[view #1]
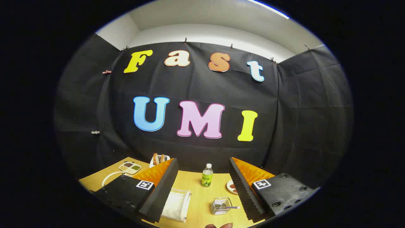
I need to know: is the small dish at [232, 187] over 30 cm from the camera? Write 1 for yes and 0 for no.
1
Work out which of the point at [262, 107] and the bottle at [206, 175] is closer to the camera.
The bottle at [206, 175]
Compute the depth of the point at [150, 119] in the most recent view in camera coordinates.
71.6 cm
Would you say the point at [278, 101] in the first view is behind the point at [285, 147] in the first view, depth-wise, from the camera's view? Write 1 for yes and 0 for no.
1
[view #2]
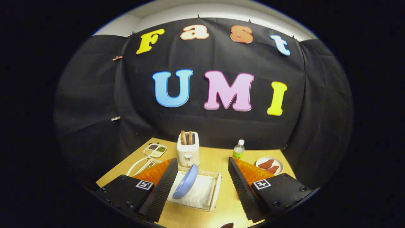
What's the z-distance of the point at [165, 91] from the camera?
69.8 cm
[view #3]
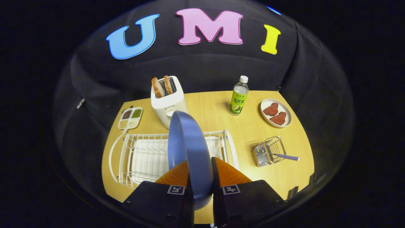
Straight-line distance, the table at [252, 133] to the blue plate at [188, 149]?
39.3 cm
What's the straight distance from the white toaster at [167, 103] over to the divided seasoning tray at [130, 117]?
30.8 cm
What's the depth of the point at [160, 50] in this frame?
37.2 cm
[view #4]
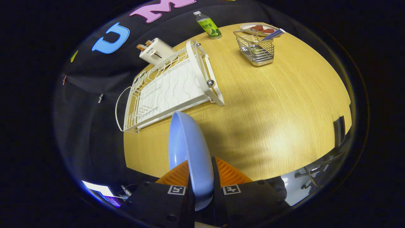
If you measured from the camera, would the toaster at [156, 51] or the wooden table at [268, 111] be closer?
The wooden table
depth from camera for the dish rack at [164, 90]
36.4 cm
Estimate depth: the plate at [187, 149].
9.2 cm
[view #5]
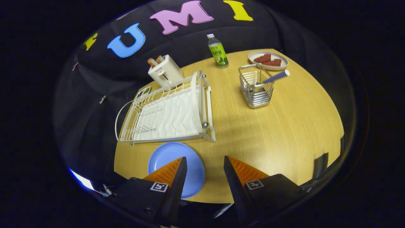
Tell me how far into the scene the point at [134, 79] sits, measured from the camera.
66.1 cm
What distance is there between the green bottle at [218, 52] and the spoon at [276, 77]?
31.6 cm
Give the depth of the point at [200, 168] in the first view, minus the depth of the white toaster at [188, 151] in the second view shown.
28.5 cm
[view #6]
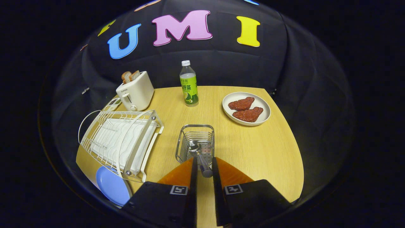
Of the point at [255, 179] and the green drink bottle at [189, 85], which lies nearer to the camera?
The point at [255, 179]
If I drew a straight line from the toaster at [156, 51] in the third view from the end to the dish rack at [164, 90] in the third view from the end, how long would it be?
21.1 cm
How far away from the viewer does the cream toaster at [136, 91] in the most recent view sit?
35.1 cm
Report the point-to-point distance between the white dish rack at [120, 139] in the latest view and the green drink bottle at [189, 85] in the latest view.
36.1 cm
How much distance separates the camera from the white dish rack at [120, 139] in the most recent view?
29.2 cm
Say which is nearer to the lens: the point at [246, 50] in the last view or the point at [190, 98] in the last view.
The point at [190, 98] in the last view
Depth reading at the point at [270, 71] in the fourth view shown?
20.7 cm
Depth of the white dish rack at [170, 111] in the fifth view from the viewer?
38.8 cm
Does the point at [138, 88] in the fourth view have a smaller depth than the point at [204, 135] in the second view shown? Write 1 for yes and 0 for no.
1
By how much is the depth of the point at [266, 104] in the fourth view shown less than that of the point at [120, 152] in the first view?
49.2 cm
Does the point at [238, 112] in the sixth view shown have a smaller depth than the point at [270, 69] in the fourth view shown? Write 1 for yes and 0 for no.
0
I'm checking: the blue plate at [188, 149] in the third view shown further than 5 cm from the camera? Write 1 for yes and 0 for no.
1
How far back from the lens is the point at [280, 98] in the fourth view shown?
18.8 cm
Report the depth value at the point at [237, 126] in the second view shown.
75.9 cm
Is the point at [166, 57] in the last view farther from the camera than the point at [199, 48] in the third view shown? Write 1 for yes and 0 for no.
1
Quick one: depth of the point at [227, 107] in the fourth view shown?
24.4 cm
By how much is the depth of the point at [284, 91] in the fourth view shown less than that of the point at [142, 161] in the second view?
34.1 cm
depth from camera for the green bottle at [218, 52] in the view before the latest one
35.7 cm
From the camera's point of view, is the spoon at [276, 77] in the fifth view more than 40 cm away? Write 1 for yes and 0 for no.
0
